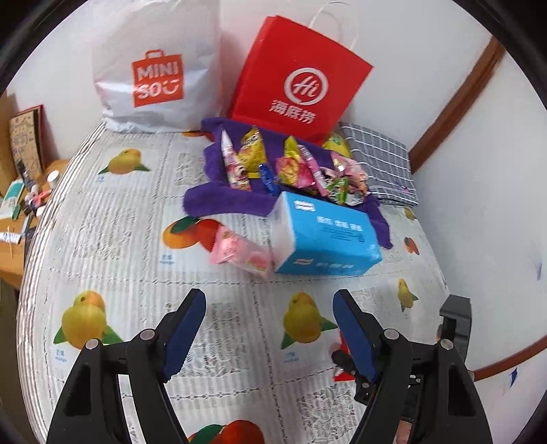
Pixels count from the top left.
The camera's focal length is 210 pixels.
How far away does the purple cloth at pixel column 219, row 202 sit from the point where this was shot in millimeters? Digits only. 258
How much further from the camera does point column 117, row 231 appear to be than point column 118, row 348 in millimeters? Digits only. 140
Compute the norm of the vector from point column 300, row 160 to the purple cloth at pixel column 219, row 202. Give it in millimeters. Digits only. 145
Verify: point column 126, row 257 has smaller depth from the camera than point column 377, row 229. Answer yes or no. Yes
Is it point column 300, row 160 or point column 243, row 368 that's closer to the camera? point column 243, row 368
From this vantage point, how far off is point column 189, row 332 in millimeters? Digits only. 87
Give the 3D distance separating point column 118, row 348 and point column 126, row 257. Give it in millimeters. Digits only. 162
